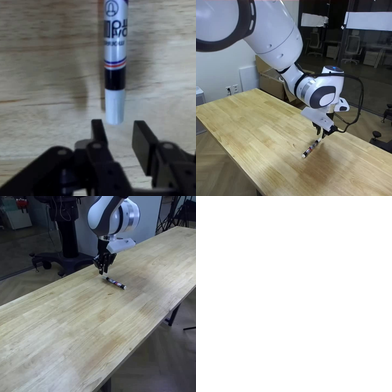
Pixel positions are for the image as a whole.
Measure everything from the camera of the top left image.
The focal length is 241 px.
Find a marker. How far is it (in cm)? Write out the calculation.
Position in the image: (116, 51)
Opposite edges: (104, 56), (126, 56)
Size in the image = 126 - 104 = 22 px
Physical size ≈ 1.4 cm
Depth = focal length × physical size / size in the image = 241 × 1.4 / 22 = 15.3 cm
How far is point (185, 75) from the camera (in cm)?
18.8
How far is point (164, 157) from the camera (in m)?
0.119
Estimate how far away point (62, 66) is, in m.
0.178
